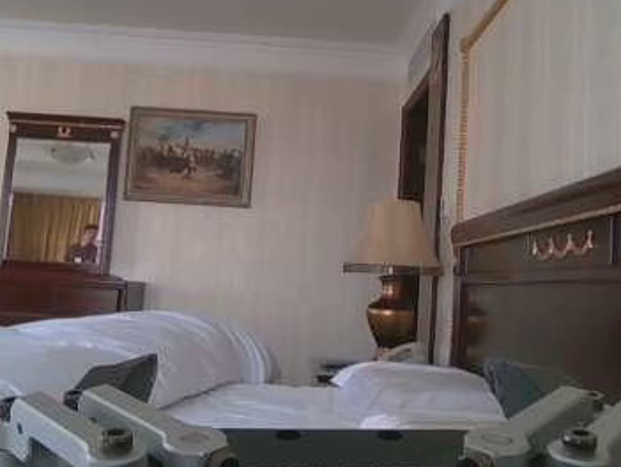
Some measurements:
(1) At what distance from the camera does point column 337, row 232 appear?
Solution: About 4.4 m
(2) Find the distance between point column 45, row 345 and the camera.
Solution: About 1.5 m
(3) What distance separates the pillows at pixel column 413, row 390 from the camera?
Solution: About 1.8 m
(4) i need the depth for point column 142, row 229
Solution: About 4.3 m
